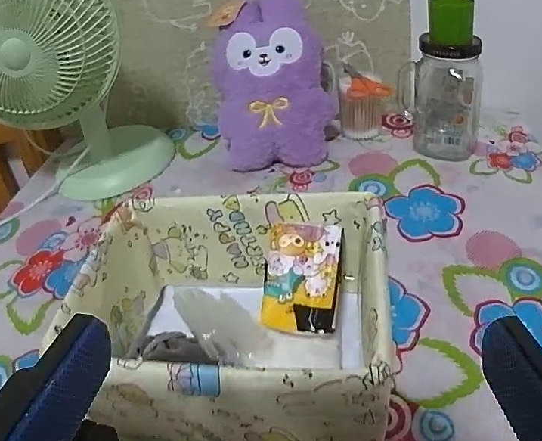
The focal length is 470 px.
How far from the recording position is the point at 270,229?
0.348m

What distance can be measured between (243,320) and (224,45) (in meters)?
0.363

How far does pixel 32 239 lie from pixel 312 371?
42.3 cm

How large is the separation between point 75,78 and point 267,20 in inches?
9.56

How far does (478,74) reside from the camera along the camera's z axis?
0.460 m

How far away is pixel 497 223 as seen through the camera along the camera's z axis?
0.421 m

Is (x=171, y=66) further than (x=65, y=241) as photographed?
Yes

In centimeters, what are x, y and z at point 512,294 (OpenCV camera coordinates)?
(20.0, 6.5, 34.9)

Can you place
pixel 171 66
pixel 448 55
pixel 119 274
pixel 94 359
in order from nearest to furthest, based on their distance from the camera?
pixel 94 359 → pixel 119 274 → pixel 448 55 → pixel 171 66

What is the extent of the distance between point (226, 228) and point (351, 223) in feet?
0.308

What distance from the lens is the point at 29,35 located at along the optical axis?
0.389m

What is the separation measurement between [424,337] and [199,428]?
18.0 centimetres

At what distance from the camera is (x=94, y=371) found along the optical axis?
0.337ft

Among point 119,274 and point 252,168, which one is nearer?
point 119,274

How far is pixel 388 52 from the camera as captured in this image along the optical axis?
589 mm

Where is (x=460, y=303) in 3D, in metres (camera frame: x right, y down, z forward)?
(0.153, 0.069, 0.353)

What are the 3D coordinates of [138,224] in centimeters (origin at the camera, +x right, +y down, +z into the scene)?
(-10.5, 0.4, 35.9)

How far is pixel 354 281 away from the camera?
0.365 m

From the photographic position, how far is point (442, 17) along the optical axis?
17.11 inches

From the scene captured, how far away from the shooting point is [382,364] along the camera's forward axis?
210 millimetres

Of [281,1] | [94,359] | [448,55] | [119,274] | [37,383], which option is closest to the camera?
[37,383]

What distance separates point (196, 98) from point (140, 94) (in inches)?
3.56

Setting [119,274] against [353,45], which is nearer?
[119,274]
